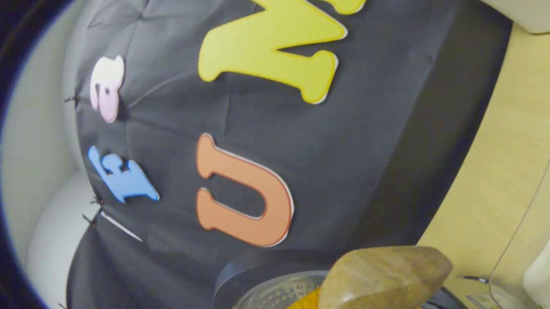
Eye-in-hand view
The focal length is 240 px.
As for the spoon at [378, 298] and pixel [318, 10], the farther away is pixel [318, 10].
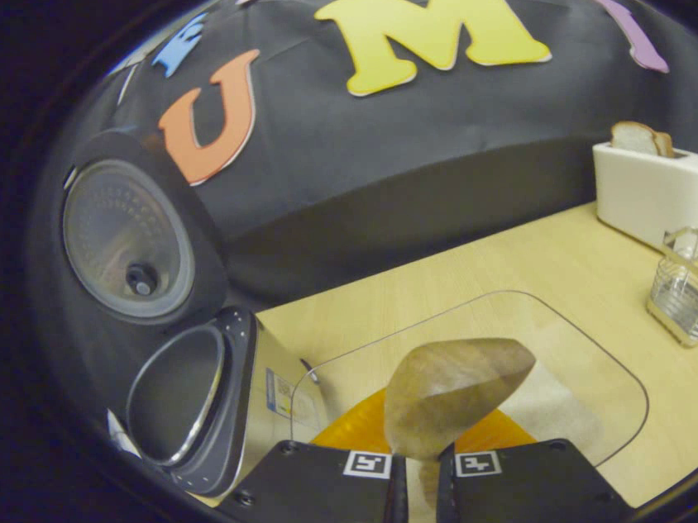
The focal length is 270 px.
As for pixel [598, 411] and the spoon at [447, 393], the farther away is pixel [598, 411].
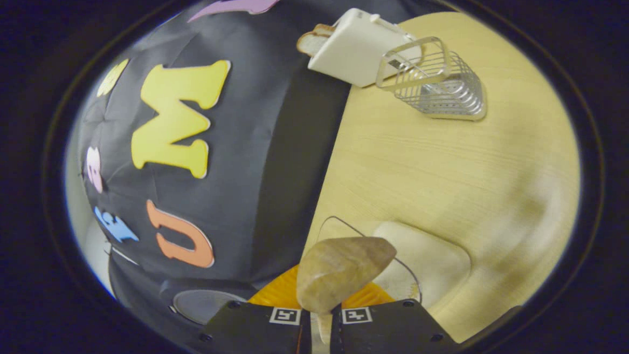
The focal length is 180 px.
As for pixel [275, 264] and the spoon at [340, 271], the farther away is pixel [275, 264].
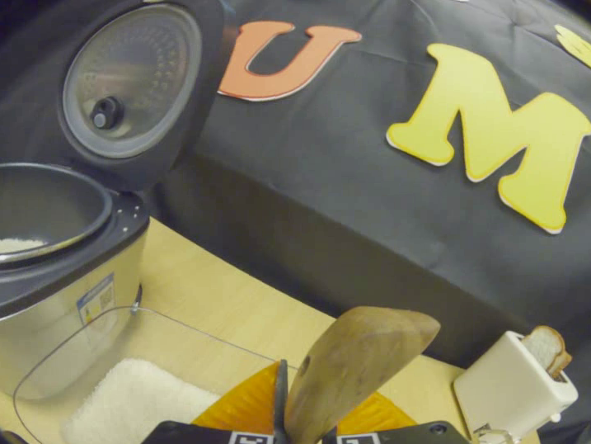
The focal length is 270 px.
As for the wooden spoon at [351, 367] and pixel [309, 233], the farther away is pixel [309, 233].
